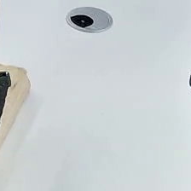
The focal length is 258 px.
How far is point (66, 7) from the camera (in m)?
0.344
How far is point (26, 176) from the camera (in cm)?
17.8
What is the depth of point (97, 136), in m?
0.206
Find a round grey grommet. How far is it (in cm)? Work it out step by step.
Location: (88, 20)
Edges: (66, 20), (112, 20)
Span in pixels = 112 − 66 = 46 px
Actual span ≈ 5.7 cm
Distance from the camera = focal length × actual span / span in pixels = 258 × 5.7 / 46 = 32.0 cm
